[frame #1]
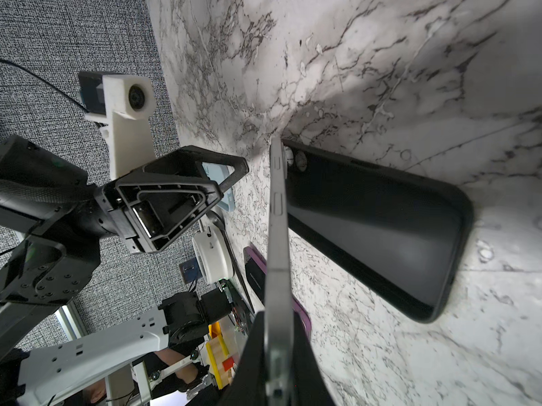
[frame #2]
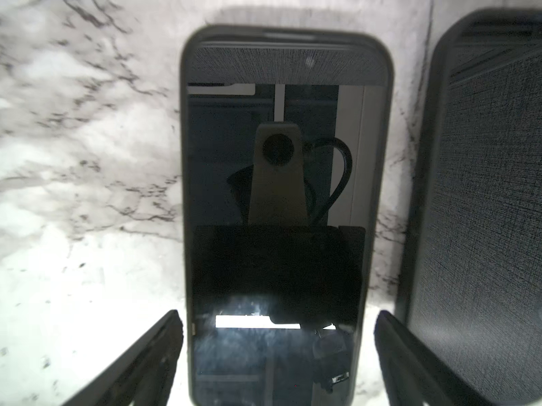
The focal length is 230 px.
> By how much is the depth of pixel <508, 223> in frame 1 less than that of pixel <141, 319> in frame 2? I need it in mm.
23 millimeters
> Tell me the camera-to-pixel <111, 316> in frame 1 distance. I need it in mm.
733 millimeters
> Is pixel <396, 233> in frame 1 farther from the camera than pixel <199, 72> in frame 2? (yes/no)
Yes
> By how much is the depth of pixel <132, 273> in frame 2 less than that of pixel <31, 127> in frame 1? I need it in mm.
457 millimeters
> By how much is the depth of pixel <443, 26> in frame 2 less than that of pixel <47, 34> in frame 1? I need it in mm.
456 millimeters
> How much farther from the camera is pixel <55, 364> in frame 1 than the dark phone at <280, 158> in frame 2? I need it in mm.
278 millimeters
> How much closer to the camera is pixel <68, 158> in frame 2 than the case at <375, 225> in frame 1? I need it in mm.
38 millimeters
